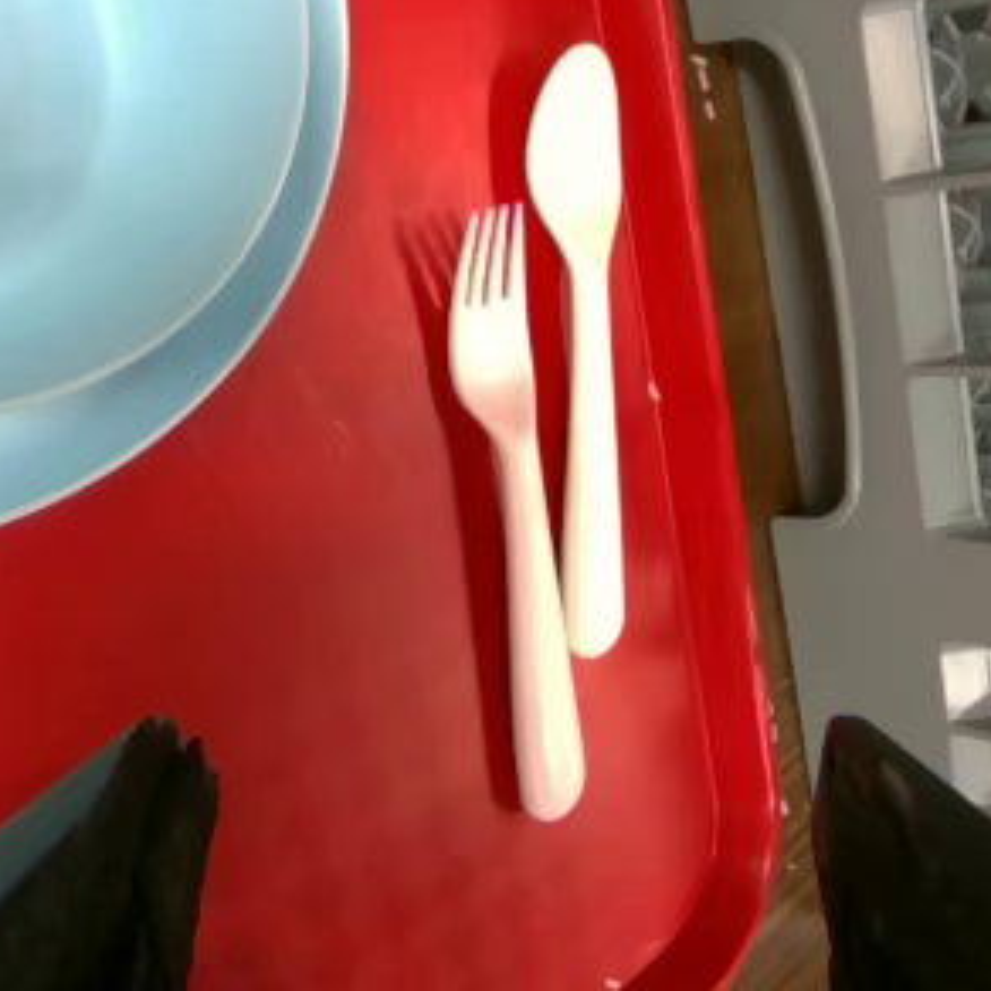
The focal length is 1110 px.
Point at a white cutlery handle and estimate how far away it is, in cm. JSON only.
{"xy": [548, 714], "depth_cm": 28.0}
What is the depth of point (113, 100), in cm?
20.7
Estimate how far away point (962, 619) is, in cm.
32.5
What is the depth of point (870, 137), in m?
0.301
